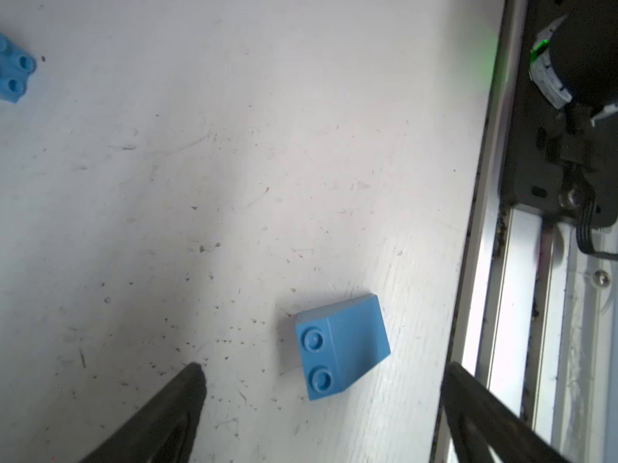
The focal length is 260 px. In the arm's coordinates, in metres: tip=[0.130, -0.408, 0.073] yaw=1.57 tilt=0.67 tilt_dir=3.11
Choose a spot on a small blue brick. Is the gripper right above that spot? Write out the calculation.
Small blue brick: at (341, 333)
Spot straight below the gripper: (317, 357)
Error right in the picture ≈ 0.012 m
Error up in the picture ≈ 0.009 m
Picture right, in the arm's axes = (cos(yaw), sin(yaw)) = (cos(1.57), sin(1.57)) = (0.001, 1.000)
Picture up, in the arm's axes = (-sin(yaw), cos(yaw)) = (-1.000, 0.001)
Move = error right · picture right + error up · picture up = 0.012 · (0.001, 1.000) + 0.009 · (-1.000, 0.001) = (-0.009, 0.012) m
New position = tip + move = (0.130, -0.408) + (-0.009, 0.012) = (0.121, -0.396) m
Length of the move = √((-0.009)² + 0.012²) = 0.015 m
Lined up (within 0.02 m)? 0.015 < 0.02, so yes
